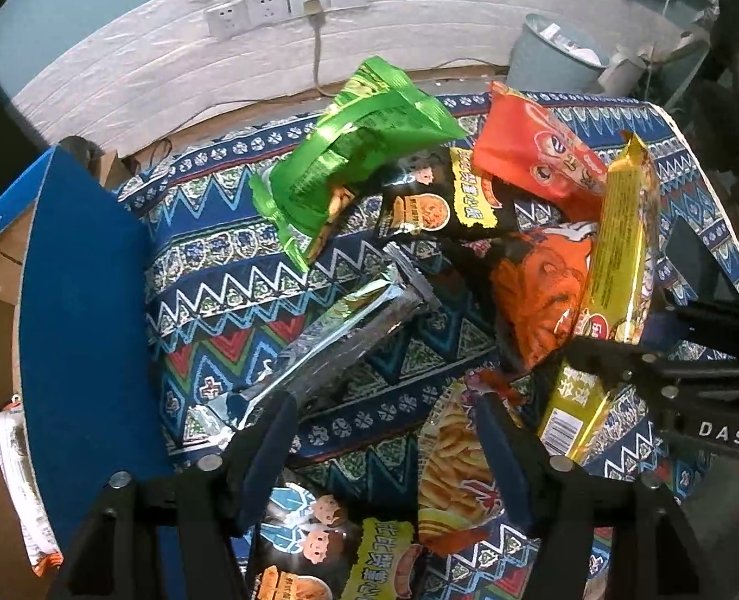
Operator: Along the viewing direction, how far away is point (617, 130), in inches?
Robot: ~10.2 in
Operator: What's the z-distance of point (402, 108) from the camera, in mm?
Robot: ~162 mm
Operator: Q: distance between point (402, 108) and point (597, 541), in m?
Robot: ~0.306 m
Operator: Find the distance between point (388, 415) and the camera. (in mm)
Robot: ~185 mm
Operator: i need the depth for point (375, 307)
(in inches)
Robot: ~6.9 in
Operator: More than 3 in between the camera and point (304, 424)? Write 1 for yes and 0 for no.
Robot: 1
